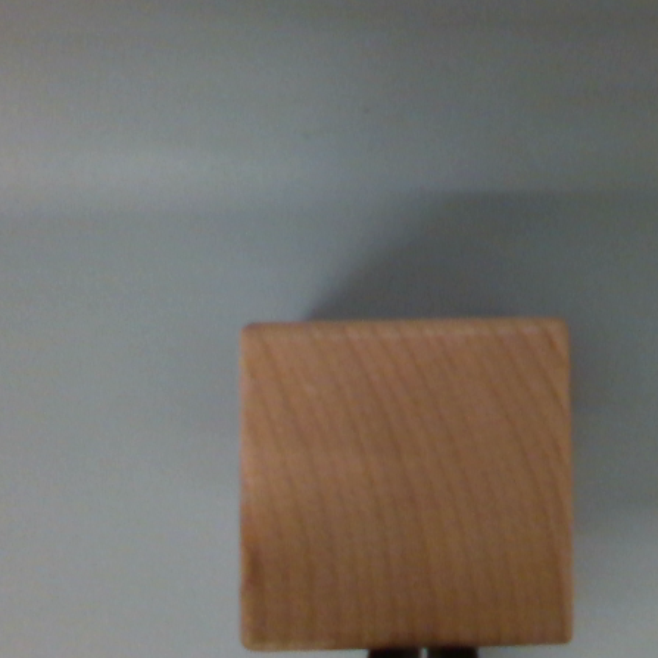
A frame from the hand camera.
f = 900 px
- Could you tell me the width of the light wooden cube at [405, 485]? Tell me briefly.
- For the light wooden cube at [405, 485], the width is 4 cm.
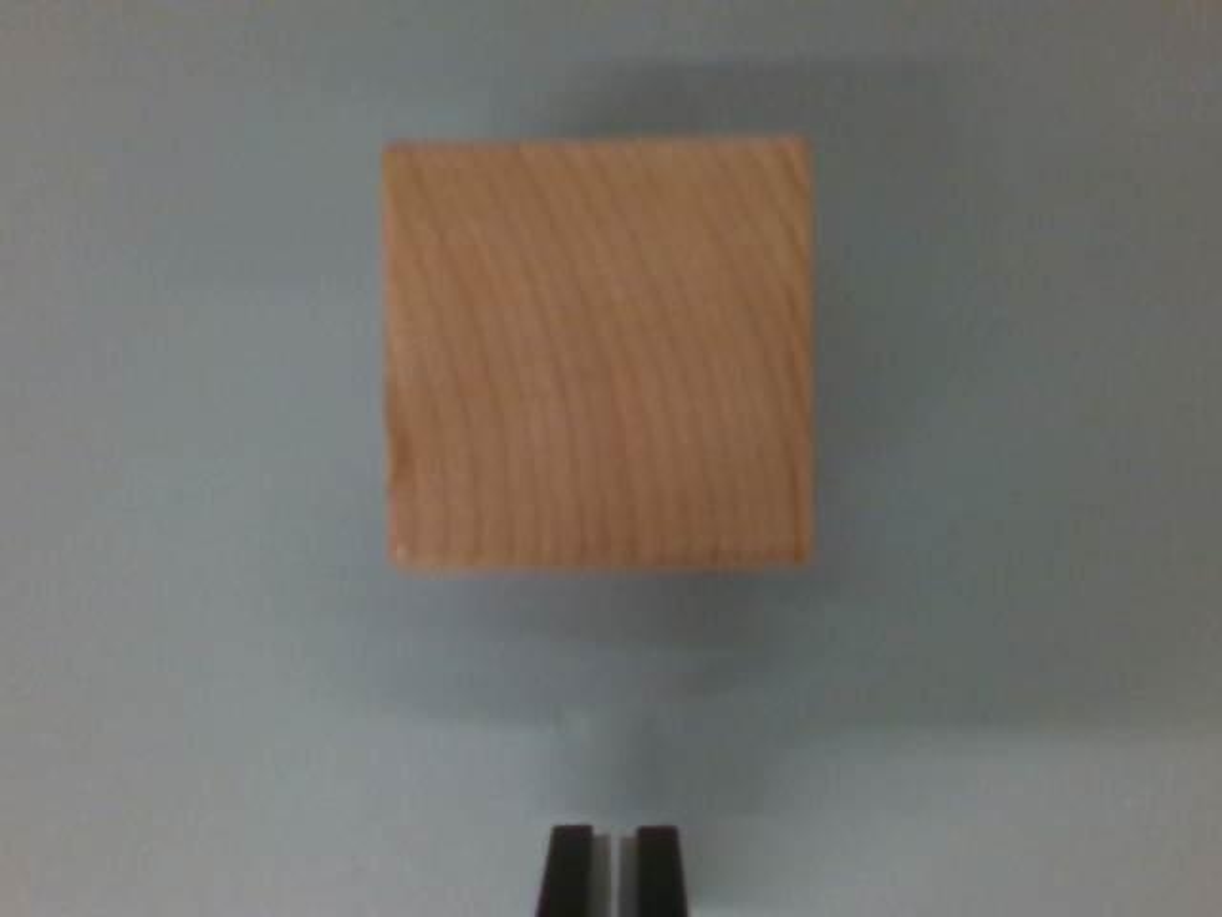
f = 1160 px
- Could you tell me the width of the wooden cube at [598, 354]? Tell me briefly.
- For the wooden cube at [598, 354], the width is 4 cm.
